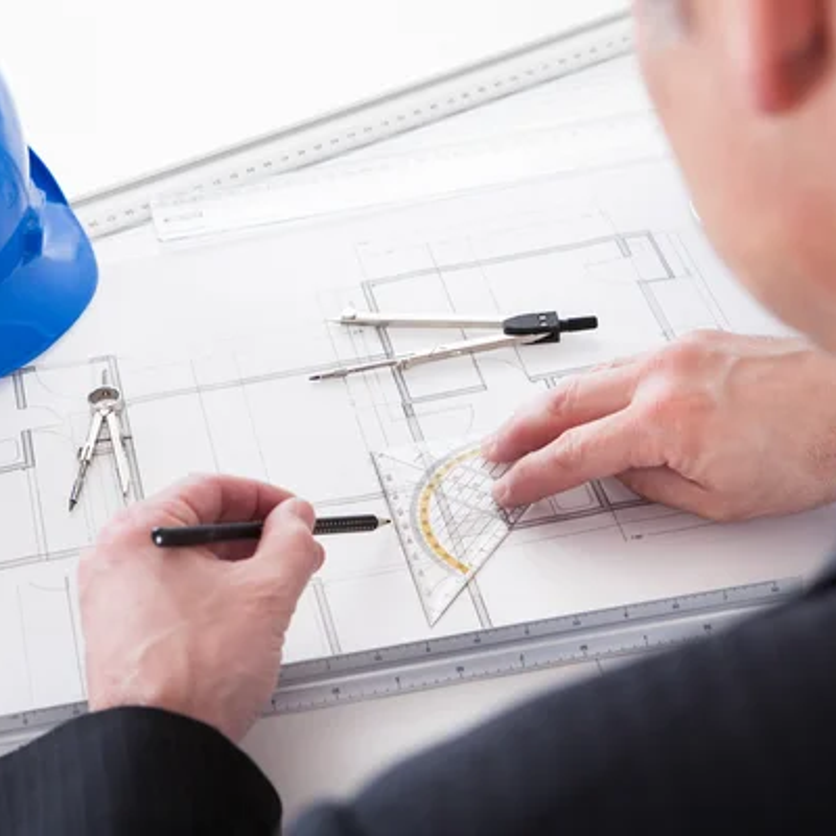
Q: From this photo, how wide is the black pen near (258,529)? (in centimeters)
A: 0.8 cm
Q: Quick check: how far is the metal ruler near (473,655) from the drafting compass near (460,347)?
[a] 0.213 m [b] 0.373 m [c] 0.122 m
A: a
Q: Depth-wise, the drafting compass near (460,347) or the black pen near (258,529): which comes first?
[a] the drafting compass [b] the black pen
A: b
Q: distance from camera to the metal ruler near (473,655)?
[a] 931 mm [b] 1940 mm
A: a
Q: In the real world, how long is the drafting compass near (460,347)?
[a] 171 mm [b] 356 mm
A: a
